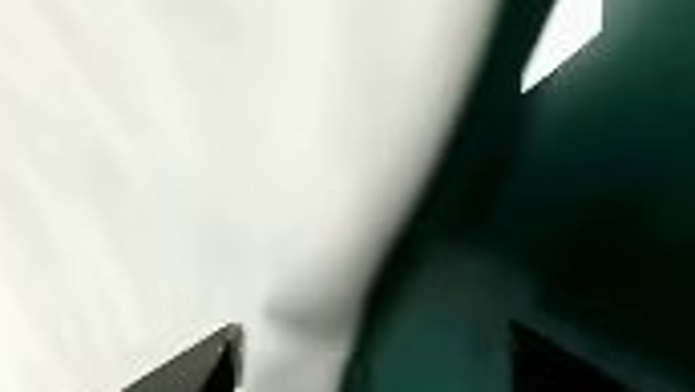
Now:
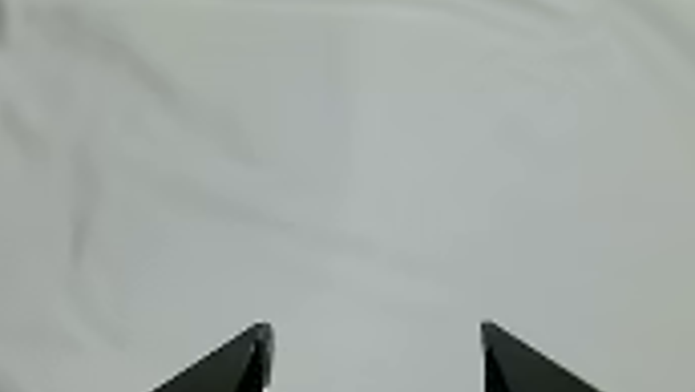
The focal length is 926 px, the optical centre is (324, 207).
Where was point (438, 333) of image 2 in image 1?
out of view
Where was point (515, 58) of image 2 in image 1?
out of view
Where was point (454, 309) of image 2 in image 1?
out of view
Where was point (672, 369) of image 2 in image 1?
out of view
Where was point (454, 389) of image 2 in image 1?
out of view
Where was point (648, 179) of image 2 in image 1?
out of view
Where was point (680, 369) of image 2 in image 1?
out of view
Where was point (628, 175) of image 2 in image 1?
out of view
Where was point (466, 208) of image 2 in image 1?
out of view
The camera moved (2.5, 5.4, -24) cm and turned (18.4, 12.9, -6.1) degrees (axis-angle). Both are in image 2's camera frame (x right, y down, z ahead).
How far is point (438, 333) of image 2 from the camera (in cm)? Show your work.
In image 1: out of view, so can't triangulate
Depth ≈ 38.7 cm
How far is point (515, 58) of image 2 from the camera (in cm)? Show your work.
In image 1: out of view, so can't triangulate
Depth ≈ 36.9 cm
